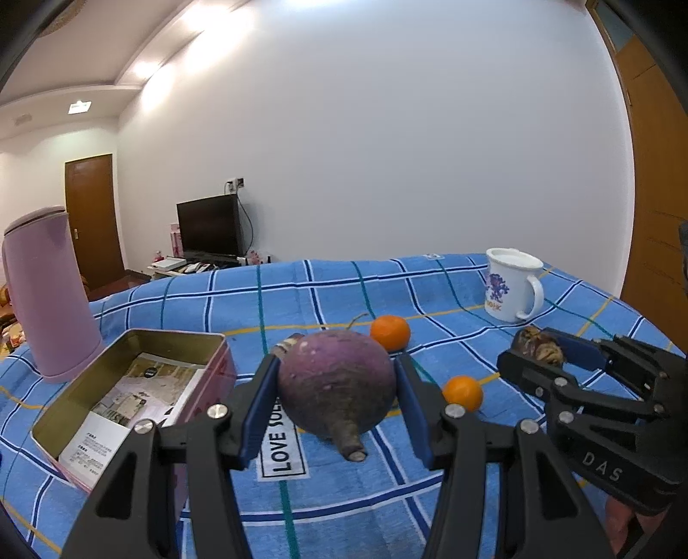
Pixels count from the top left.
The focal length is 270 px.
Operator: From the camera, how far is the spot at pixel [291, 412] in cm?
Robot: 9.8 cm
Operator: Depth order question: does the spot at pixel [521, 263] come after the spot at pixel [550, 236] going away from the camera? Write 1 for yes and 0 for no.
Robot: 0
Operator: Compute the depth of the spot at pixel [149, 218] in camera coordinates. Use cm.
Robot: 240.7 cm
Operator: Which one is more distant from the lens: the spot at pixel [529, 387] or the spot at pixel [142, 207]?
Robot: The spot at pixel [142, 207]
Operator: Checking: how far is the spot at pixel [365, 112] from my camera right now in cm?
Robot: 115.4 cm
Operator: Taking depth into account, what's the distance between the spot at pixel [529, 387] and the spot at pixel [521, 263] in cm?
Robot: 28.9 cm
